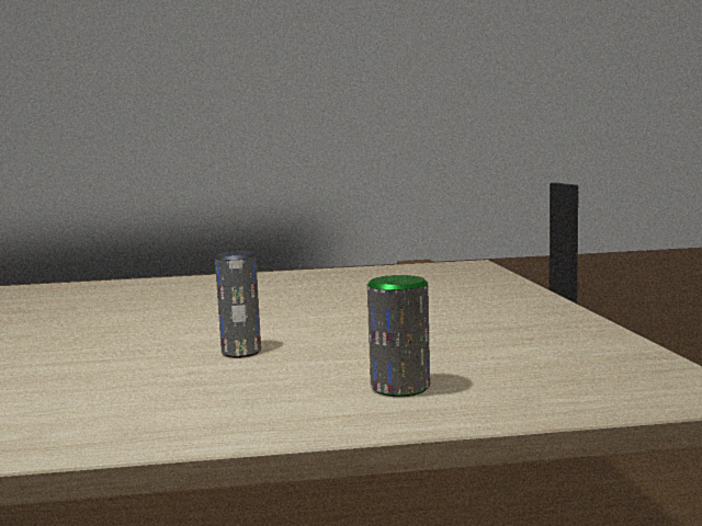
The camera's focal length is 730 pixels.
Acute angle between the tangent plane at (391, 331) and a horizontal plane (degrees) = 90°
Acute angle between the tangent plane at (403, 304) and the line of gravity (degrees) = 0°
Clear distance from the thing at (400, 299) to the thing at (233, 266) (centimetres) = 19.9 cm
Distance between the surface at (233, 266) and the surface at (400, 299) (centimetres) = 26.3 cm
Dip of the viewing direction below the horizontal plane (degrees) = 9°
